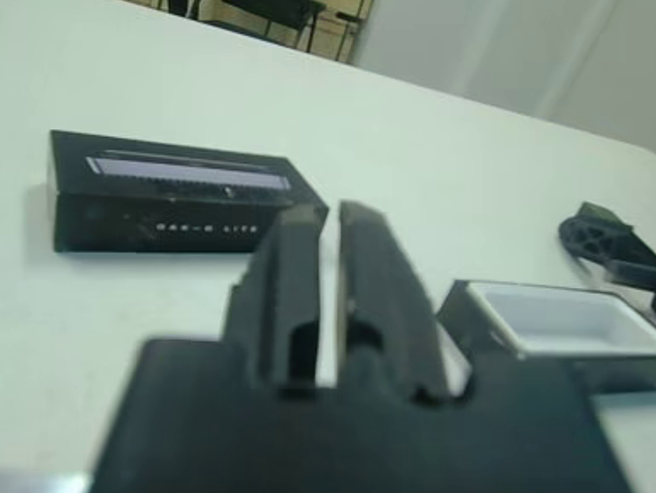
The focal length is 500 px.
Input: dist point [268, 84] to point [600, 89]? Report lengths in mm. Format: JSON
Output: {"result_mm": 2522}
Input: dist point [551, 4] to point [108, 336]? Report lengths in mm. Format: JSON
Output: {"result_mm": 2901}
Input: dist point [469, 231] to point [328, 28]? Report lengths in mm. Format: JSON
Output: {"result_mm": 2378}
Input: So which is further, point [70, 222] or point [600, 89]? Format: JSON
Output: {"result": "point [600, 89]"}
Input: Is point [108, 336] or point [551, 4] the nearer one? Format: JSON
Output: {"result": "point [108, 336]"}
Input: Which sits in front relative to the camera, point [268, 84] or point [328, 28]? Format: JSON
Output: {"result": "point [268, 84]"}
